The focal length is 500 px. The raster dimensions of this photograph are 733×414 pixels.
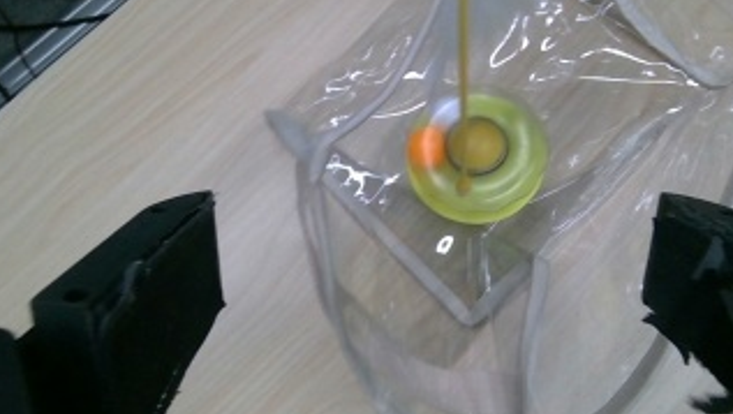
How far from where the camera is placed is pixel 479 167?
331 mm

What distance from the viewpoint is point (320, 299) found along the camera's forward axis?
352 millimetres

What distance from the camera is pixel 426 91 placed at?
36.8 cm

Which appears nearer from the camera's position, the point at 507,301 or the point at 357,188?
the point at 507,301

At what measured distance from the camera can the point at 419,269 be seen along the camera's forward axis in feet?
1.13

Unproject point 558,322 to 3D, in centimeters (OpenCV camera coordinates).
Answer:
(12.8, 7.7, 33.1)

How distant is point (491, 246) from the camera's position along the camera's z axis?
0.34m

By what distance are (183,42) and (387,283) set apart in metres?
0.25

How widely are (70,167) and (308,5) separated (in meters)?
0.22

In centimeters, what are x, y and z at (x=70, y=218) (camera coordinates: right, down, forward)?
(-22.1, 0.8, 38.5)

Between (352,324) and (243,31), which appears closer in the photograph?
(352,324)

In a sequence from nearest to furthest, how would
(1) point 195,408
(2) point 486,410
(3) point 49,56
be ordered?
(2) point 486,410 → (1) point 195,408 → (3) point 49,56

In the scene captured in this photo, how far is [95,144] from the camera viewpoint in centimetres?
39.4

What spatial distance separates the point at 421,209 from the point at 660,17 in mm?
231

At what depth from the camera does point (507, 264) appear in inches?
13.03

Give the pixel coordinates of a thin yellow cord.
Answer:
(465, 17)

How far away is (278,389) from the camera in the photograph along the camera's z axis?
0.34m

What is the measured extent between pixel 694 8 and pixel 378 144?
0.26 meters
